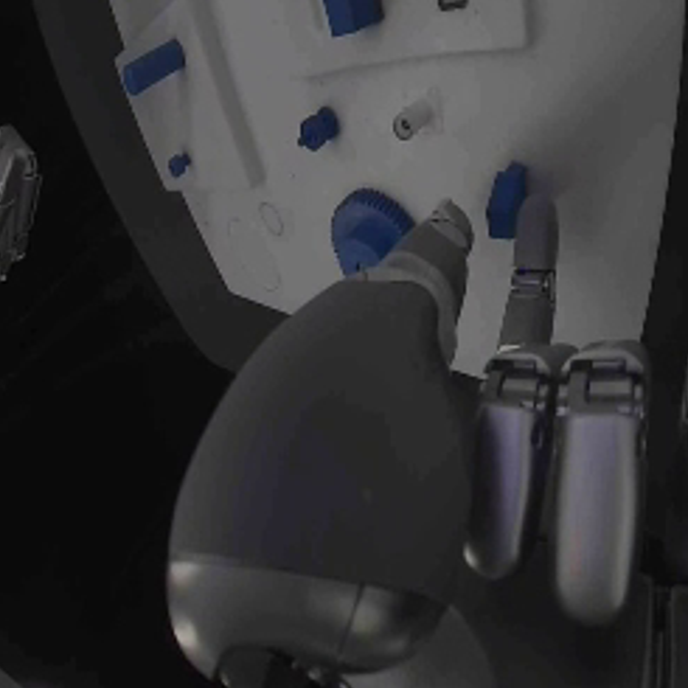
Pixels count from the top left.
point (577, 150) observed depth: 11.4 centimeters.
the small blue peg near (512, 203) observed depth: 12.7 centimeters.
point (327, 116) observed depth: 17.9 centimeters.
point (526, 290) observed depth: 11.5 centimeters.
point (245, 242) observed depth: 32.4 centimeters.
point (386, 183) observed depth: 18.6 centimeters.
